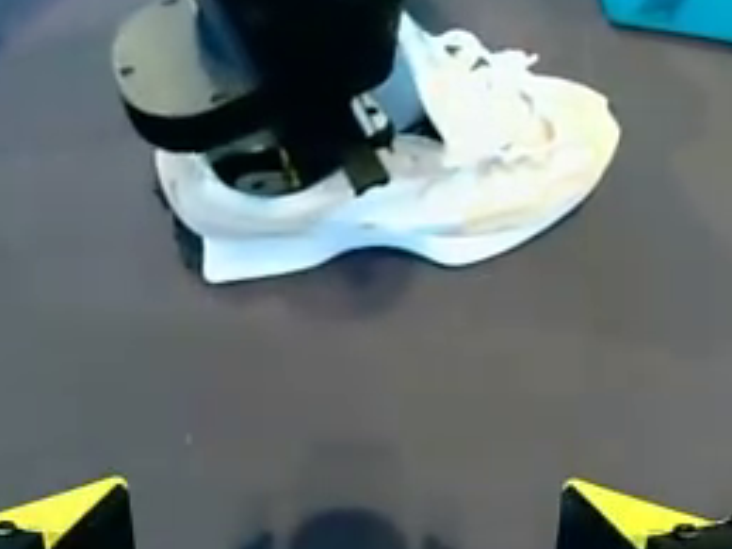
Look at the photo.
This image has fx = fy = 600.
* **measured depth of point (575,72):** 43.3cm
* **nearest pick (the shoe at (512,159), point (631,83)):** The shoe at (512,159)
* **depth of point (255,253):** 36.0cm
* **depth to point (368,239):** 34.3cm
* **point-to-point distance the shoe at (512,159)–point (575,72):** 16.6cm
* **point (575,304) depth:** 36.9cm
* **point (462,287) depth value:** 37.2cm
